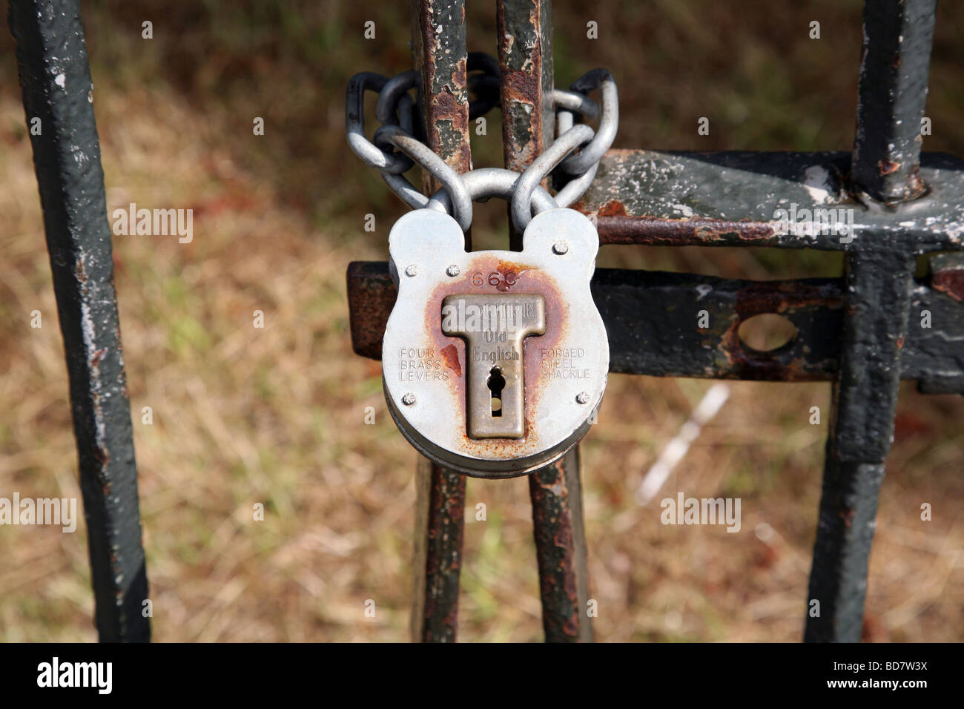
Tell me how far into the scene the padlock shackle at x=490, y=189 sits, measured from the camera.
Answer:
Close to 43.5cm.
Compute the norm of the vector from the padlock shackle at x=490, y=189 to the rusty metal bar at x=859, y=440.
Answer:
My estimate is 15.0cm.
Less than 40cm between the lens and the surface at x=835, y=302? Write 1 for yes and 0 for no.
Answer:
0
